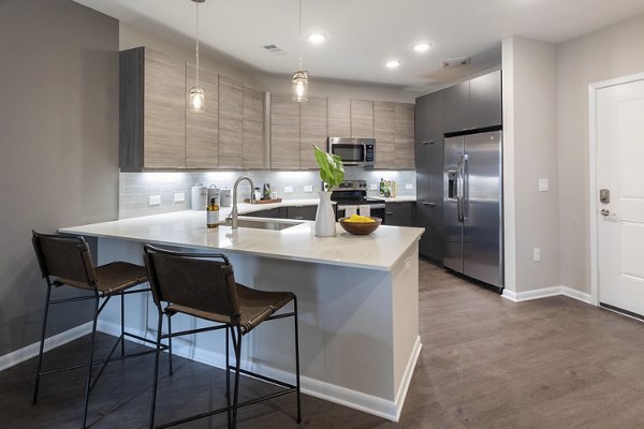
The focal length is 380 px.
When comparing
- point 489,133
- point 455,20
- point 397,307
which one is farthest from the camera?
point 489,133

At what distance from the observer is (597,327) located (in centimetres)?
313

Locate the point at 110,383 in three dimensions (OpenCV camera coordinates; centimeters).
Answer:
(-130, 104, 232)

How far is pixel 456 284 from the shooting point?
4.38 m

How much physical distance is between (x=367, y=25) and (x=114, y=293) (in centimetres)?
298

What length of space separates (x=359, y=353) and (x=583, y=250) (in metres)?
2.99

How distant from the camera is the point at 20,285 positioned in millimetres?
2623

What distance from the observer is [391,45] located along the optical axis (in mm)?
3963

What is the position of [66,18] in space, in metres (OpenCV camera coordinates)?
(-1.92, -1.47, 2.84)

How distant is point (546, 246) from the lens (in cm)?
396

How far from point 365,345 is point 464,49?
3.48 m

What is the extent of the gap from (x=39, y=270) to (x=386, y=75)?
14.6ft

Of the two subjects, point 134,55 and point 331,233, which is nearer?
point 331,233

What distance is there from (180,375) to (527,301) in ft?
10.7

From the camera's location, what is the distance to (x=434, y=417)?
6.51 ft

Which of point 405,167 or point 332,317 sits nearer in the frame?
point 332,317

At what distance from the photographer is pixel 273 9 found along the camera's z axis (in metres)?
3.06

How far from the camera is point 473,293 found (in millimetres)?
4059

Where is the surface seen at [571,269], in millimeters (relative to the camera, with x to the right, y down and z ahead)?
(2579, 571, 3914)

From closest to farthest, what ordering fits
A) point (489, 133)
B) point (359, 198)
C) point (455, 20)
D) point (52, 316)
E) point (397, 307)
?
point (397, 307)
point (52, 316)
point (455, 20)
point (489, 133)
point (359, 198)

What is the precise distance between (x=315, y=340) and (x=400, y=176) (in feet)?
14.2

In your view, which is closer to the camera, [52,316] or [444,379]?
[444,379]

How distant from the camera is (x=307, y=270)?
219 cm
